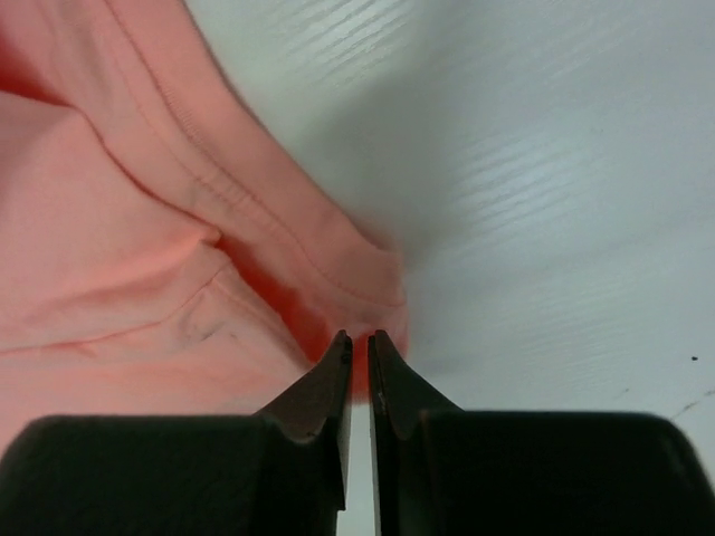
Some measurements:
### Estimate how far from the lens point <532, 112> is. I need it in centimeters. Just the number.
13.4

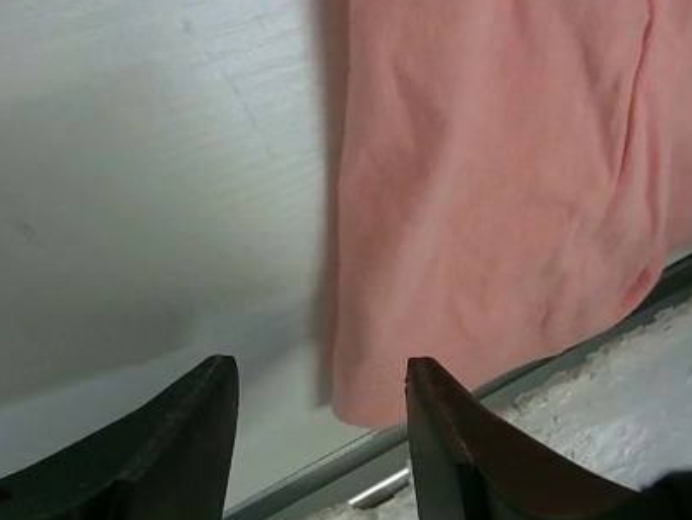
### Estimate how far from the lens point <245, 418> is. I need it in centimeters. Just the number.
17.6

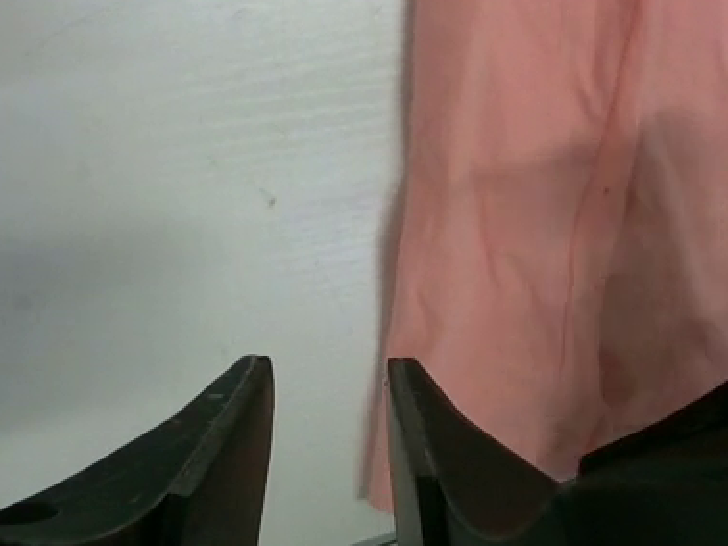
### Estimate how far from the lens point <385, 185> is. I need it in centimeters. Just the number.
26.6

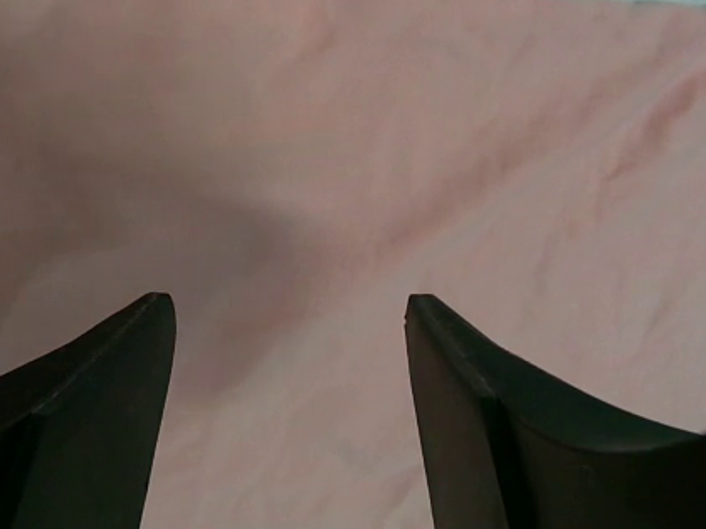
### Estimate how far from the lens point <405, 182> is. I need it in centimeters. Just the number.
18.6

